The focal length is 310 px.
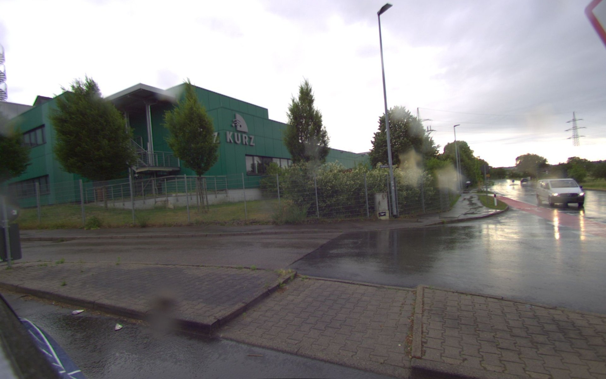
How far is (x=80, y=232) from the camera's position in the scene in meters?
13.2

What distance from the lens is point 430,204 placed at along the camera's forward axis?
19.9m

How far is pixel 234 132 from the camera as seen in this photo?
2293 cm

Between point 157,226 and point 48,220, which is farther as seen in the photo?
point 48,220

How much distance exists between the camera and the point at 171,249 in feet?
59.2

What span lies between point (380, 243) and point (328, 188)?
354cm

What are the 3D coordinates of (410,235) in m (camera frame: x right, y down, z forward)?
(5.94, 2.43, 16.73)

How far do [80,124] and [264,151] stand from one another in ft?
42.3

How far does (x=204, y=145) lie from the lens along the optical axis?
15363 mm

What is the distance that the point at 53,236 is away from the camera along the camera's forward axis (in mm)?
14500

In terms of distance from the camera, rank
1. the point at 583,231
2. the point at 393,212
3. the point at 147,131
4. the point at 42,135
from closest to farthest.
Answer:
the point at 583,231, the point at 393,212, the point at 147,131, the point at 42,135

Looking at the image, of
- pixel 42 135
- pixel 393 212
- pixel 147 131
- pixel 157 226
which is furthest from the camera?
pixel 42 135

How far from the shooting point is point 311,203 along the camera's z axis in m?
13.6

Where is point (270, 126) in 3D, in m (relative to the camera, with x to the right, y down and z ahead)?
(-2.35, -5.14, 26.93)

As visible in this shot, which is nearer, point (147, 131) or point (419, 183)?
point (419, 183)

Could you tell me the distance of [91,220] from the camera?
14042 mm

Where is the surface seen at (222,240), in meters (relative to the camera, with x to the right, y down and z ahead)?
(-2.59, 1.71, 10.69)

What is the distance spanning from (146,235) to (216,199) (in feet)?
24.3

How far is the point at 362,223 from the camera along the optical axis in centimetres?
1419

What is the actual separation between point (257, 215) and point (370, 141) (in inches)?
479

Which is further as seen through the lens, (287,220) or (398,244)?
(398,244)

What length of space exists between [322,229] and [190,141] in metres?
8.03

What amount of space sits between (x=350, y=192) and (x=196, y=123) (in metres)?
8.23
